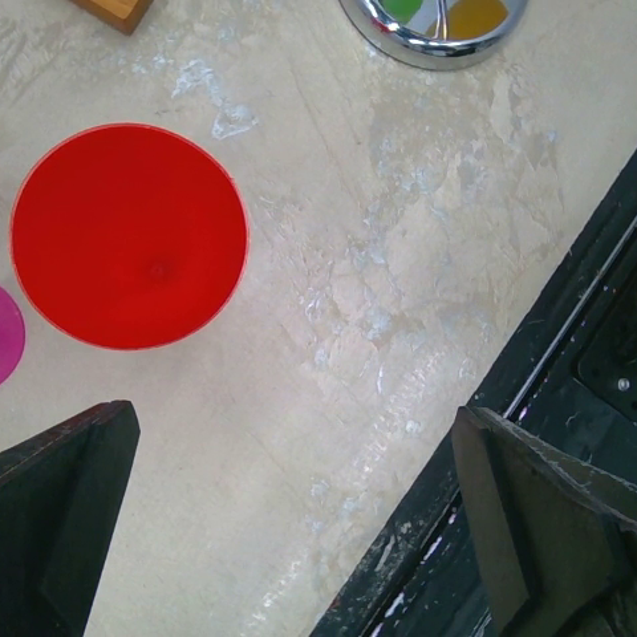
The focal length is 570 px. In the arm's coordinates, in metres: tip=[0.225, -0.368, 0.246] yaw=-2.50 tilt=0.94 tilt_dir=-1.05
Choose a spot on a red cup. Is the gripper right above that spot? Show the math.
Red cup: at (129, 231)
Where the gripper would land: (251, 391)
Gap right in the image ~ -0.064 m
Gap up in the image ~ 0.079 m
Image right, in the arm's axes = (cos(yaw), sin(yaw)) = (cos(-2.50), sin(-2.50)) = (-0.801, -0.598)
Image up, in the arm's axes = (-sin(yaw), cos(yaw)) = (0.598, -0.801)
Move = gap right * image right + gap up * image up = -0.064 * (-0.801, -0.598) + 0.079 * (0.598, -0.801) = (0.099, -0.025) m
New position = tip + move = (0.225, -0.368) + (0.099, -0.025) = (0.324, -0.393) m
Length of the move = sqrt(0.099**2 + (-0.025)**2) = 0.102 m
Lined up (within 0.02 m)? 0.102 >= 0.02, so no
